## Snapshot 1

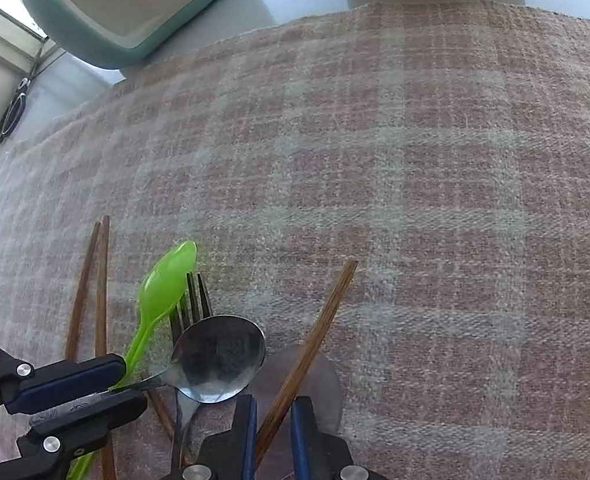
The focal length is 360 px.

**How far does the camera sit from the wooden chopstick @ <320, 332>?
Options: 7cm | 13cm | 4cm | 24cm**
13cm

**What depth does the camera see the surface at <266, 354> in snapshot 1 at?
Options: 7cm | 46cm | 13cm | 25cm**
13cm

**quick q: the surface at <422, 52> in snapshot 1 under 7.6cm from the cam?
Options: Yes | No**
No

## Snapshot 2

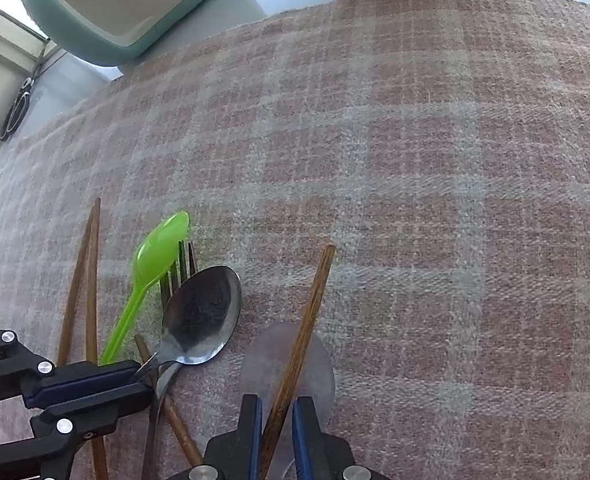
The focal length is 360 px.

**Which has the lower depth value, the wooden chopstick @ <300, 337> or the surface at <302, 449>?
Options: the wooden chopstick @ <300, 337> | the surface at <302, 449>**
the surface at <302, 449>

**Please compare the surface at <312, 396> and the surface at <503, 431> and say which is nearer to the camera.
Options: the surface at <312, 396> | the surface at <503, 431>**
the surface at <503, 431>

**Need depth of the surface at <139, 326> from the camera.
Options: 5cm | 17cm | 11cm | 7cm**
17cm

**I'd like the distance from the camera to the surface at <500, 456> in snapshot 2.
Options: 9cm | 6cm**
9cm

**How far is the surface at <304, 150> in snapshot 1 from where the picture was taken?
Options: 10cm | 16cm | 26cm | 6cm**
16cm

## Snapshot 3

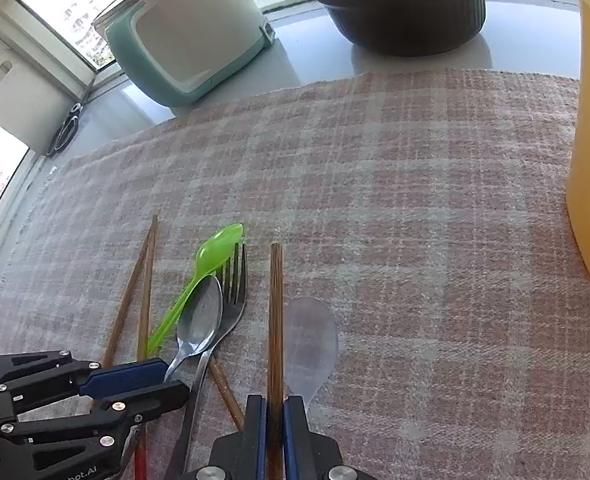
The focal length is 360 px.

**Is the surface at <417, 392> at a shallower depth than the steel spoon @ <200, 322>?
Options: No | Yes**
Yes

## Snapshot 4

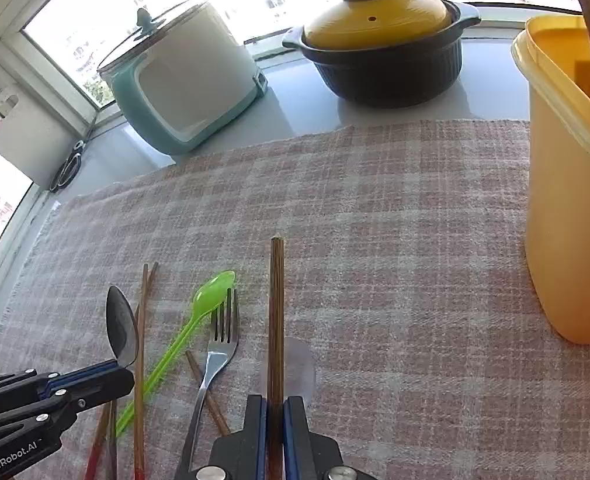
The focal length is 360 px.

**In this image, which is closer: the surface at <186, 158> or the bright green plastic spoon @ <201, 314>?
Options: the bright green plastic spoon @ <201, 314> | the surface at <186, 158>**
the bright green plastic spoon @ <201, 314>

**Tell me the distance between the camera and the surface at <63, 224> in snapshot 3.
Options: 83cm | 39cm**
39cm

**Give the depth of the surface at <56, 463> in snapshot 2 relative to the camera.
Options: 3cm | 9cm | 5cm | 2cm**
9cm

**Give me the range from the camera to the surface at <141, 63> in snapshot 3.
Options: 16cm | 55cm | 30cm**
30cm

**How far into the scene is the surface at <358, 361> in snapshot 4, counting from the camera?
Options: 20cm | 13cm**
20cm

